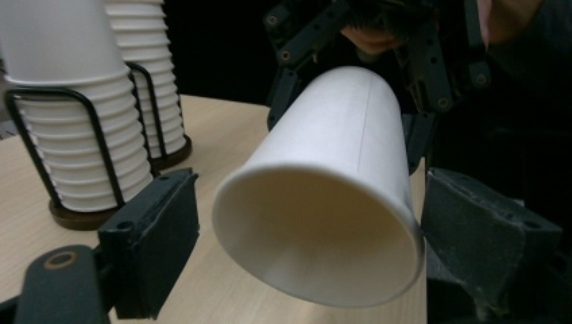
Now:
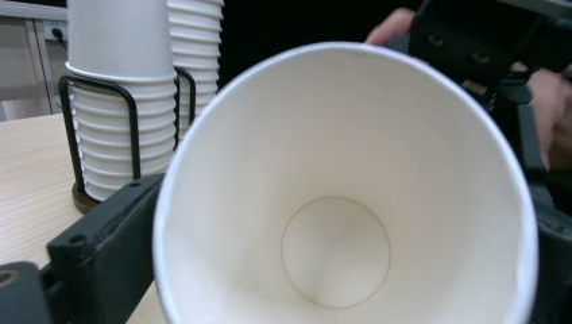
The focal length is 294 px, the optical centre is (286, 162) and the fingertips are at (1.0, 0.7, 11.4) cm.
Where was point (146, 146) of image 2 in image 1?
[114, 147]
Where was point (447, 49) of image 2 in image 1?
out of view
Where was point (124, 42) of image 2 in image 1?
[65, 43]
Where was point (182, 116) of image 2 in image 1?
[145, 112]
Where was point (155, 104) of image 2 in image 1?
[114, 103]
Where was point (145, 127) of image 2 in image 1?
[108, 128]
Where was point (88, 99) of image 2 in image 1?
[41, 110]
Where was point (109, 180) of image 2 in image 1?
[86, 188]
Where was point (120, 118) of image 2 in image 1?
[81, 123]
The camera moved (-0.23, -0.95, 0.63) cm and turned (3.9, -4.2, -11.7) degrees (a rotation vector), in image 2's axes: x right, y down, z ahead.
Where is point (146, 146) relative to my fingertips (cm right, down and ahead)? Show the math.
In image 1: (114, 147)
Lens distortion: small
Without the rotation = (114, 147) rotated by (-3.9, 4.2, 11.7) degrees = (147, 136)
Parallax in y = 136 - 146 = -10 px
Pixels from centre = 136 - 162 = -26 px
Depth = (focal length · move down - pixels from centre · move ahead) / parallax = (294 · (-0.95) - (-26) · 0.63) / (-10) = (-279.3 - (-16.38)) / (-10) = -262.92 / (-10) = 26.3 cm
Right of the camera = (x - centre x) · depth / focal length = (146 - 286) · 26.3 / 294 = -12.5 cm
Down from the camera = (y - centre y) · depth / focal length = (146 - 162) · 26.3 / 294 = -1.4 cm
Offset = (right, down, depth) - fingertips = (-12.5, -1.4, 26.3) - (1.0, 0.7, 11.4) = (-13.5, -2.1, 14.9) cm
Between the fingers? no
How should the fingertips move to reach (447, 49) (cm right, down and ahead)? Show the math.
In image 1: out of view, so can't triangulate
Depth by eye ≈ 13.4 cm
Right of the camera = (x - centre x) · depth / focal length = (447 - 286) · 13.4 / 294 = 7.3 cm
Down from the camera = (y - centre y) · depth / focal length = (49 - 162) · 13.4 / 294 = -5.2 cm
Offset = (right, down, depth) - fingertips = (7.3, -5.2, 13.4) - (1.0, 0.7, 11.4) = (6.3, -5.9, 2.0) cm
Between the fingers? no
